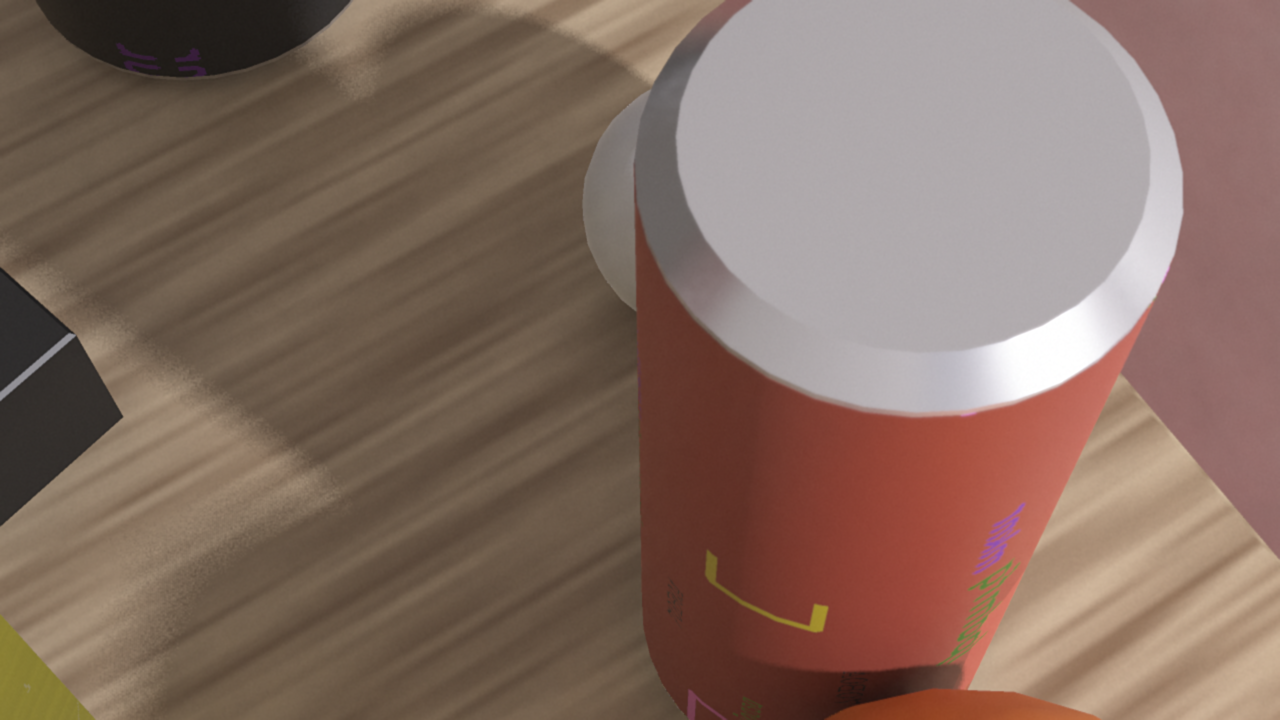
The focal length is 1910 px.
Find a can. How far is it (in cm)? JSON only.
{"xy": [876, 330], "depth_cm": 17.3}
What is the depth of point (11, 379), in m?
0.287
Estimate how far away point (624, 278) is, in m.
0.301
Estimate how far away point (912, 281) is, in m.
0.175
